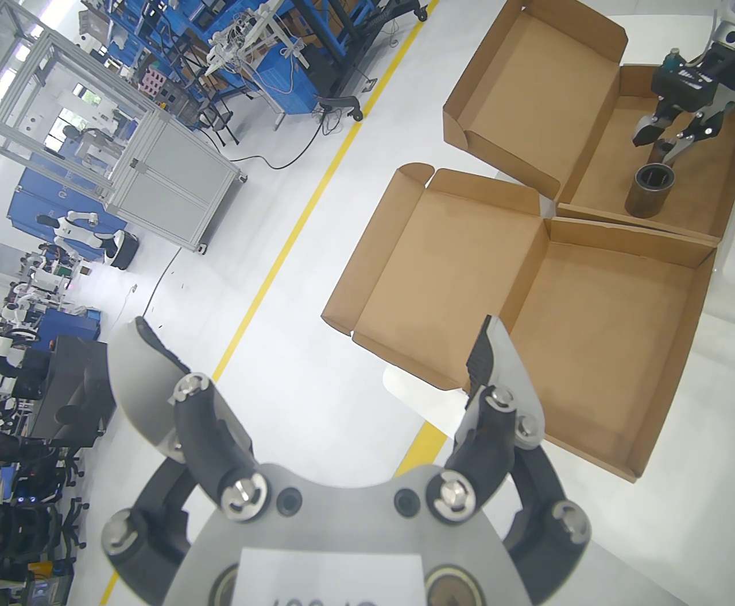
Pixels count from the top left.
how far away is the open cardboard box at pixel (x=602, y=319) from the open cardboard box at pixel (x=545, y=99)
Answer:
365 millimetres
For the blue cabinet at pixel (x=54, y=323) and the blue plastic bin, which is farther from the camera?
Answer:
the blue cabinet
